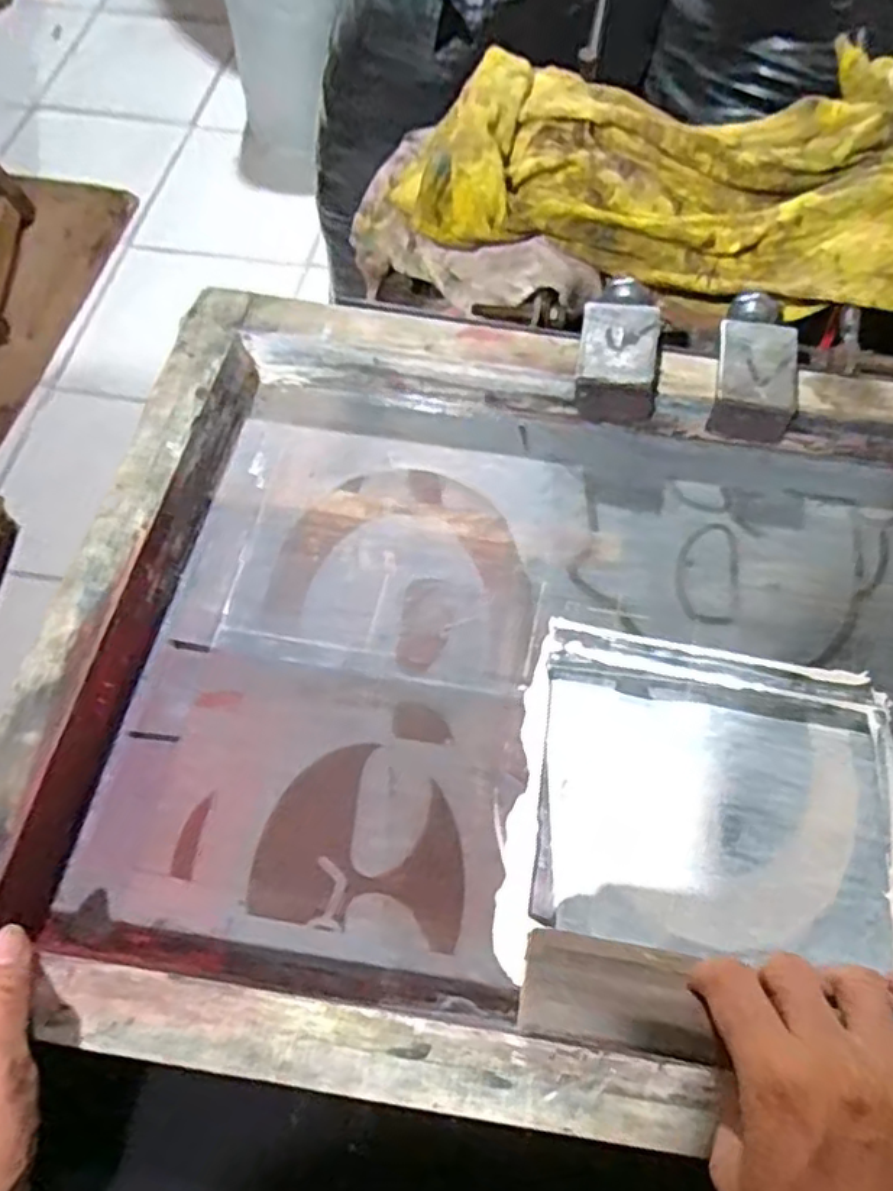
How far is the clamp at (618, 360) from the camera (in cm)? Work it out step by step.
Opposite edges: (625, 277), (613, 423)
Actual size ≈ 10.3 cm
Size in pixels = √((625 - 613)² + (423 - 277)²) = 146 px
Focal length ≈ 810 px
Distance from the camera = focal length · actual size / size in pixels = 810 · 10.3 / 146 = 57.1 cm
